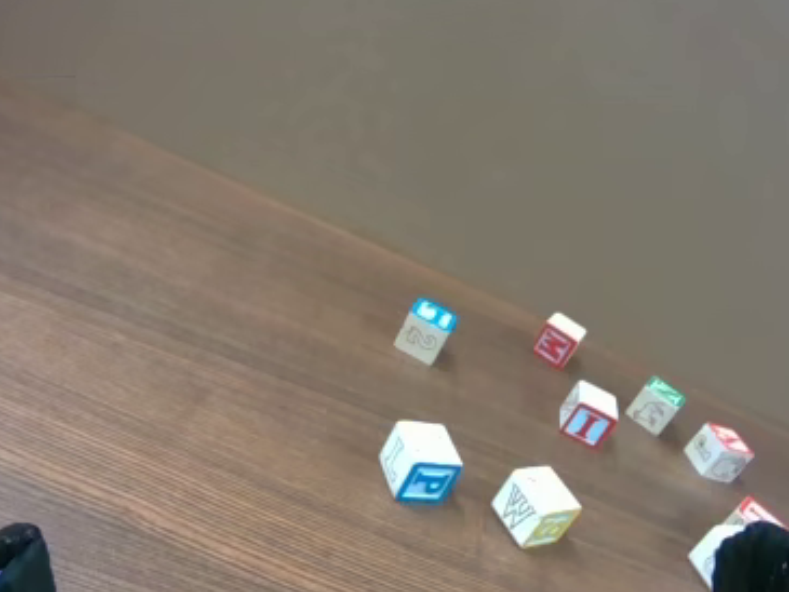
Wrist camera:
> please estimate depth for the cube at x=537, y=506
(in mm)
366
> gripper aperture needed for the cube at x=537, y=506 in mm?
39
